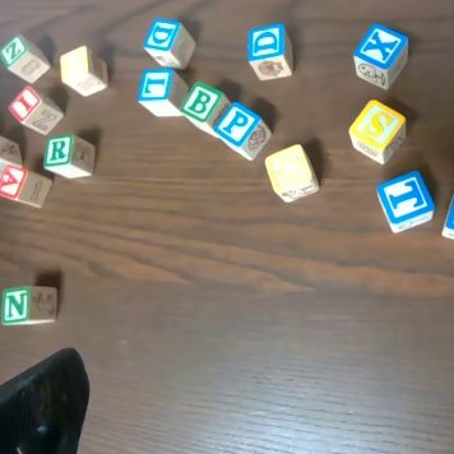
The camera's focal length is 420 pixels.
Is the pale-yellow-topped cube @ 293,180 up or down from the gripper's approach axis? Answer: Down.
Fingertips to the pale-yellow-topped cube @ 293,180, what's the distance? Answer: About 8.6 in.
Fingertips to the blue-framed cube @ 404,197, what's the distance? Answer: About 8.1 in.
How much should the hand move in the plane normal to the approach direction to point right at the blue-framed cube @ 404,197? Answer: Right by 3.2 in and down by 1.1 in.
